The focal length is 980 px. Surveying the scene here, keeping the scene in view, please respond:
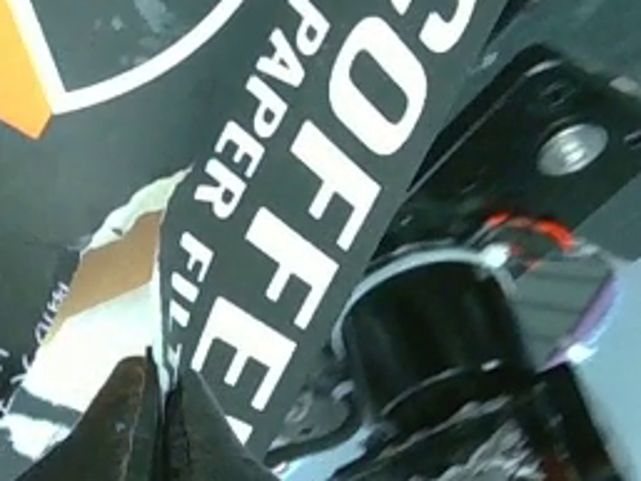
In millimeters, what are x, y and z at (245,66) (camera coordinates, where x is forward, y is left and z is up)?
(149, 12, 26)

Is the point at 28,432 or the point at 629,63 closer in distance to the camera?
the point at 629,63

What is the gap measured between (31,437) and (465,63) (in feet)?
0.907

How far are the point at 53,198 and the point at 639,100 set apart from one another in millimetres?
251

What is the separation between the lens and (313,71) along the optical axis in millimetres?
159

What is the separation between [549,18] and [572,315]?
150 mm

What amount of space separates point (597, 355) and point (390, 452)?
0.640 feet

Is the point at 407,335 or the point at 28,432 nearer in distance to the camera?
the point at 407,335

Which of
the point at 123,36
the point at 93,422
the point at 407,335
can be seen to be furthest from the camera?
the point at 407,335

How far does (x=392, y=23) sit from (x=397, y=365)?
0.537 ft

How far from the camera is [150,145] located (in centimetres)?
14.0

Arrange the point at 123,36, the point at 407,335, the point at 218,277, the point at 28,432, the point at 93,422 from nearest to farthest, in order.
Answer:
1. the point at 93,422
2. the point at 123,36
3. the point at 218,277
4. the point at 407,335
5. the point at 28,432

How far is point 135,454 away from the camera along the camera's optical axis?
0.099 m

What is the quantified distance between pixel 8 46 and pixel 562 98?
0.786 ft

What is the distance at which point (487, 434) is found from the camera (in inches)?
10.36

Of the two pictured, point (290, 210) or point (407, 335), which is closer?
point (290, 210)

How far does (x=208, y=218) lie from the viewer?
15.1cm

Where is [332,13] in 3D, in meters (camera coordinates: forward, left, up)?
(0.159, -0.002, 0.036)

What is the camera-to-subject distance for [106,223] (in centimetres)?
13.7

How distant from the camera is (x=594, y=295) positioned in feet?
1.335

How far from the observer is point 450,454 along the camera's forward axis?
0.869 feet

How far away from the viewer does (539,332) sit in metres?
0.416

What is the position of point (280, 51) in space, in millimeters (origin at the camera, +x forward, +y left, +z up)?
(153, 6, 29)
